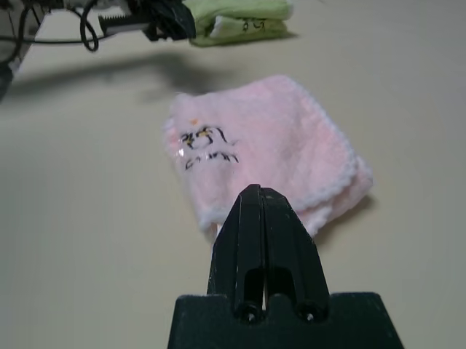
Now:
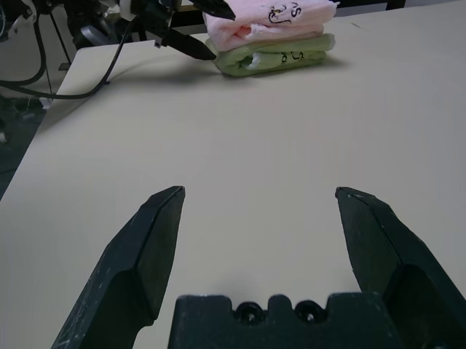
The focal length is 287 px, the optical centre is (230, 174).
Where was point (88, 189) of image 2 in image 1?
[61, 137]
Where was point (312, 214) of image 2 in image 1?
hidden
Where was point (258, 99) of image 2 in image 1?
[220, 65]
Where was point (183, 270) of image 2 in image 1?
[141, 195]
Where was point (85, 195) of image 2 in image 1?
[58, 141]
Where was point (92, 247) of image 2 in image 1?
[64, 180]
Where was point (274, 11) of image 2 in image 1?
out of view
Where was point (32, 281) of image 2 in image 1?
[14, 203]
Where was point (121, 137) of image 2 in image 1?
[92, 95]
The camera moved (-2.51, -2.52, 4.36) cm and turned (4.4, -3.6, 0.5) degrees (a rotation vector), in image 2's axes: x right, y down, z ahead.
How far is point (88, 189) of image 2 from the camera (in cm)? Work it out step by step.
Same point in image 1: (61, 137)
Lens distortion: small
Without the rotation = (61, 137) rotated by (-4.4, 3.6, -0.5) degrees = (85, 161)
Parallax in y = 161 − 189 = -28 px
Pixels from centre = 161 − 174 = -13 px
Depth = (focal length × move down − pixels from centre × move ahead) ÷ parallax = (287 × (-2.52) − (-13) × 4.36) ÷ (-28) = (-723.24 − (-56.68)) ÷ (-28) = -666.56 ÷ (-28) = 23.8 cm
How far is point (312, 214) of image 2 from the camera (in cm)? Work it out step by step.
Same point in image 1: hidden, so can't triangulate
Depth by eye ≈ 20.3 cm
